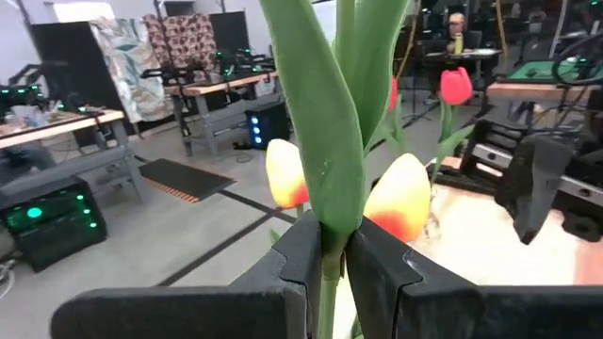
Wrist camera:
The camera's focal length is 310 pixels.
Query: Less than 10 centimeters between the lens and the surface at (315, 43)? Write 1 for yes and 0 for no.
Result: 1
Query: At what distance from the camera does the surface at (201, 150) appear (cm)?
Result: roughly 391.8 centimeters
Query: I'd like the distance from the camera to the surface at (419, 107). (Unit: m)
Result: roughly 4.542 meters
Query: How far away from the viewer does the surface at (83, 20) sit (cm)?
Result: roughly 402.2 centimeters
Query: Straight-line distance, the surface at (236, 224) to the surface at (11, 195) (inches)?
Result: roughly 57.2 inches
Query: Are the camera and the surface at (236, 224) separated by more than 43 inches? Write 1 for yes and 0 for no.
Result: 1
